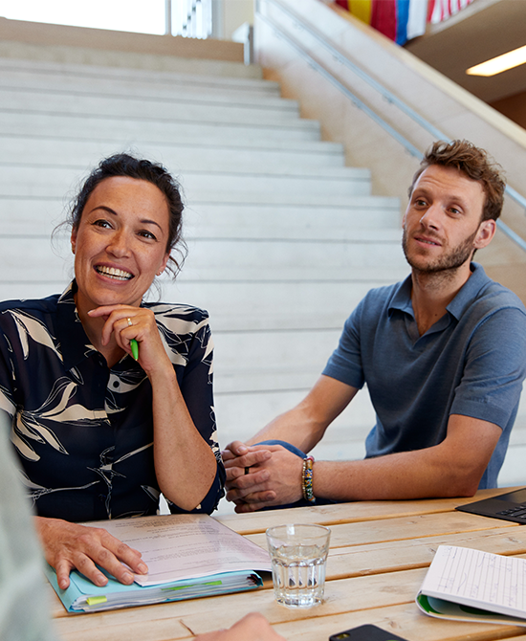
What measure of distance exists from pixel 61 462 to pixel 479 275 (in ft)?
3.33

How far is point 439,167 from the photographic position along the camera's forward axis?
1.60 metres

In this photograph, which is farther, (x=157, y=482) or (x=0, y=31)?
(x=0, y=31)

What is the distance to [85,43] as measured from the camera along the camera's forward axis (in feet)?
17.8

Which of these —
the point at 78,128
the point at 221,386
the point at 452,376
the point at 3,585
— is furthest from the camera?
the point at 78,128

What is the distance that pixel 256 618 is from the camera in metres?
0.53

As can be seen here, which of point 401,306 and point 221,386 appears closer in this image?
point 401,306

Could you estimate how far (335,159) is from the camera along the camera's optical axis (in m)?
4.31

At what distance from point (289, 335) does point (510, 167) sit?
4.39 feet

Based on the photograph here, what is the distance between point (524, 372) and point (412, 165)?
2.65 meters

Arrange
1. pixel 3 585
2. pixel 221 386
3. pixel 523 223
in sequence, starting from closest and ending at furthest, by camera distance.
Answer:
pixel 3 585 → pixel 221 386 → pixel 523 223

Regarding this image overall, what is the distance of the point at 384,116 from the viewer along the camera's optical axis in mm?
4070

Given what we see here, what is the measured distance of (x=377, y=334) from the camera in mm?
1643

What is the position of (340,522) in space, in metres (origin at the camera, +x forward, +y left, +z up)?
(1.04, -0.12, -0.32)

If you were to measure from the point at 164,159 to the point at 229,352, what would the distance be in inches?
60.4

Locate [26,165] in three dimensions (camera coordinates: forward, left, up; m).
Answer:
(3.21, 1.15, 0.75)

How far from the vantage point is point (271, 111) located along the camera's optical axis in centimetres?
477

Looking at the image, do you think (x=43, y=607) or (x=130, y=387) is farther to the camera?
(x=130, y=387)

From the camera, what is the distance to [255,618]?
20.9 inches

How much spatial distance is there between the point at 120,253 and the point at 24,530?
0.97 meters

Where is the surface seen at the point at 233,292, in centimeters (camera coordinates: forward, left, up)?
(281, 12, 12)

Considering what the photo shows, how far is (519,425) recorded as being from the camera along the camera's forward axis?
2373 millimetres

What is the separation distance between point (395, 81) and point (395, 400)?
297cm
